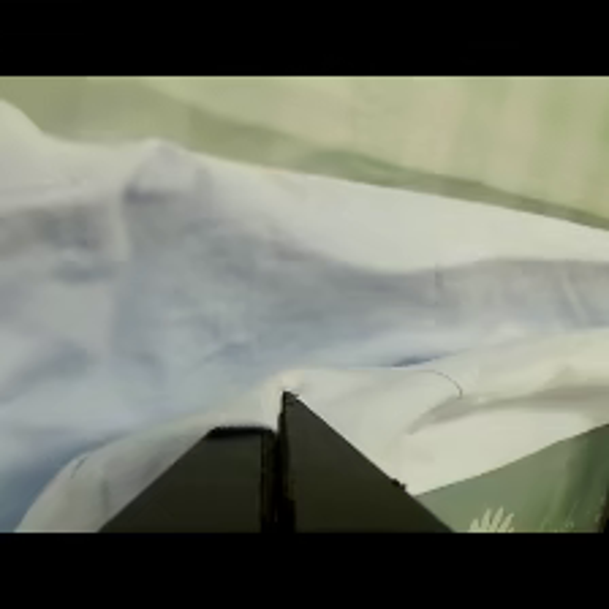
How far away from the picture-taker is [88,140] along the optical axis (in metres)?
0.211

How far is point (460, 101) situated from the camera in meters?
0.325

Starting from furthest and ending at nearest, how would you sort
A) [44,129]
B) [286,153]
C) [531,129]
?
[531,129] → [286,153] → [44,129]

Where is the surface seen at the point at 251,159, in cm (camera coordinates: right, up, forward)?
(-1.3, 6.1, 25.3)

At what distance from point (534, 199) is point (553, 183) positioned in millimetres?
22

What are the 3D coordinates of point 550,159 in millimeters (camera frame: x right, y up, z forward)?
(161, 94, 393)

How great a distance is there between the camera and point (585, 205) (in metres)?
0.435

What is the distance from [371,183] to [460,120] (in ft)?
0.225

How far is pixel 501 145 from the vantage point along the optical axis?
358 millimetres

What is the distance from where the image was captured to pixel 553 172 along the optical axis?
15.74 inches

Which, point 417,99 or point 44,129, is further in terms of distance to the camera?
point 417,99

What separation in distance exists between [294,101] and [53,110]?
0.318ft

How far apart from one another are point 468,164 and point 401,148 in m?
0.057

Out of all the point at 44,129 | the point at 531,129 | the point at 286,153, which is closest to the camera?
the point at 44,129

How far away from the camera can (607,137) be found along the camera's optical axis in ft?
1.414

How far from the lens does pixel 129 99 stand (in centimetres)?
21.5

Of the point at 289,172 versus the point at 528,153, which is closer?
the point at 289,172

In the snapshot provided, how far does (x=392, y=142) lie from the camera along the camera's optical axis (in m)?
0.301

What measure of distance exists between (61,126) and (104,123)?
14 millimetres

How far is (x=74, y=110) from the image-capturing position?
0.673ft

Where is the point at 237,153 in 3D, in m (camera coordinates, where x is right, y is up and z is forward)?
(-0.017, 0.062, 0.249)

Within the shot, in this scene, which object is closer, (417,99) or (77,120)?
(77,120)
